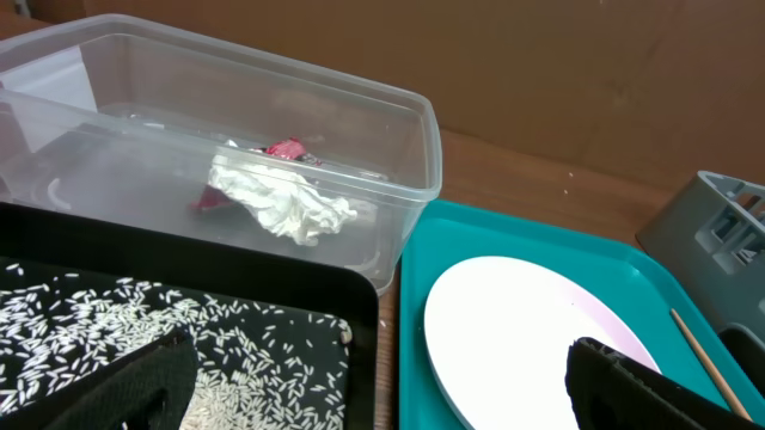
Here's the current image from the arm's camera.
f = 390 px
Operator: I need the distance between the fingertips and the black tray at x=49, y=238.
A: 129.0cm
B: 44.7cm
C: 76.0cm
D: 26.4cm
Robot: D: 26.4cm
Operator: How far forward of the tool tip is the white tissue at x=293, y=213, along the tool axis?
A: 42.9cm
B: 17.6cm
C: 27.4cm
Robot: B: 17.6cm
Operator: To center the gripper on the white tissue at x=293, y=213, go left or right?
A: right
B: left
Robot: B: left
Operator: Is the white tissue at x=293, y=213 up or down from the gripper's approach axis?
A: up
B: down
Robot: B: down
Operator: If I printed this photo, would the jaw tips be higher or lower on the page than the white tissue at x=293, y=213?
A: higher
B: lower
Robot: B: lower
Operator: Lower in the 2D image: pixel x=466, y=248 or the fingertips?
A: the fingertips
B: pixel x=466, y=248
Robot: A: the fingertips
